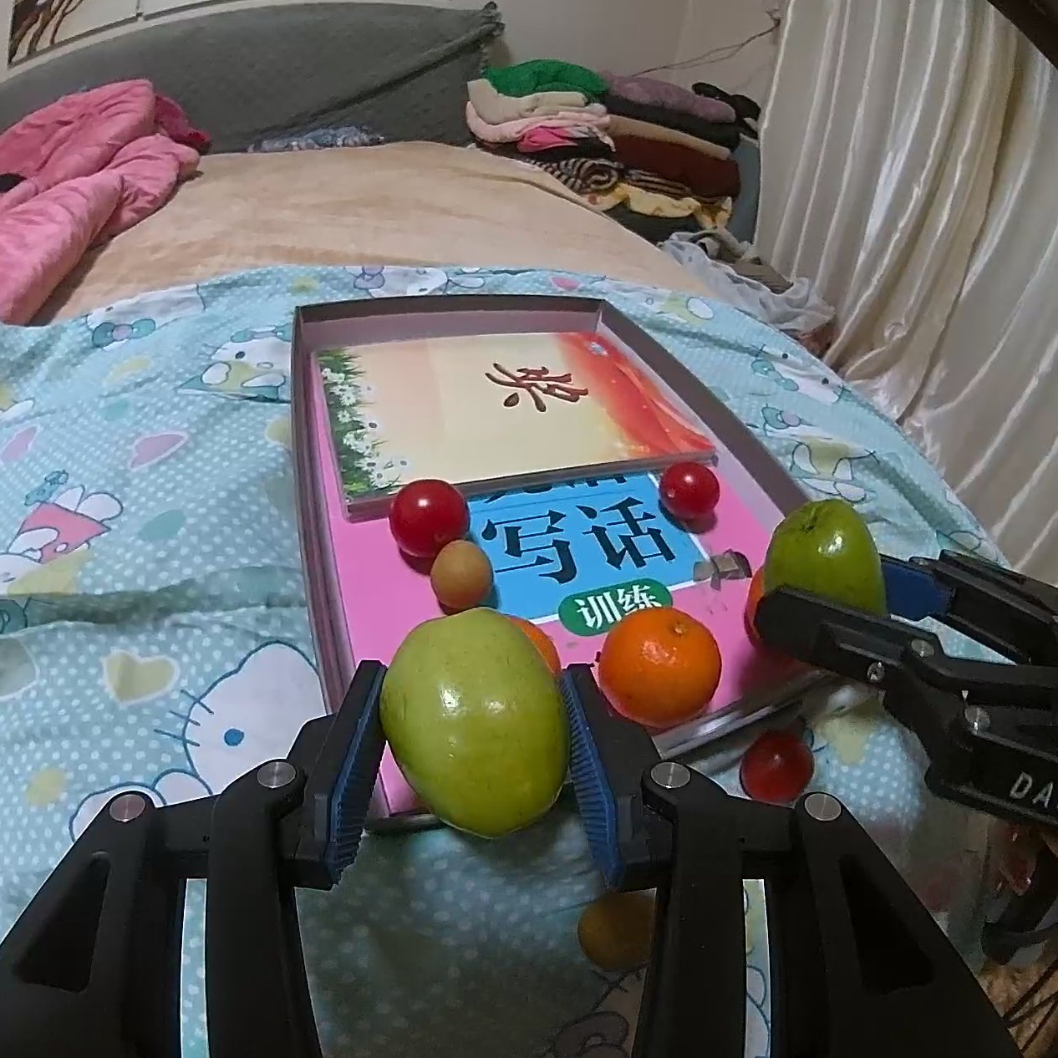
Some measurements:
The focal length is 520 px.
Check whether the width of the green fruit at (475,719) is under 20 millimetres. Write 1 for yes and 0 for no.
0
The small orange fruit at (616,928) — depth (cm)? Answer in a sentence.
The small orange fruit at (616,928) sits 11.7 centimetres from the camera.
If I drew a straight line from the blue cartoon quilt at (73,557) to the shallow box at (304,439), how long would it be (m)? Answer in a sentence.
distance from the blue cartoon quilt at (73,557) to the shallow box at (304,439) is roughly 0.118 metres
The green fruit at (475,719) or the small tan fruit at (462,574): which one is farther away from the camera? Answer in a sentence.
Comparing the small tan fruit at (462,574) and the green fruit at (475,719), the more distant object is the small tan fruit.
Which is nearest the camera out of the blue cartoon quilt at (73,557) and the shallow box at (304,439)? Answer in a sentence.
From the camera's viewpoint, the closer of the blue cartoon quilt at (73,557) and the shallow box at (304,439) is the blue cartoon quilt.
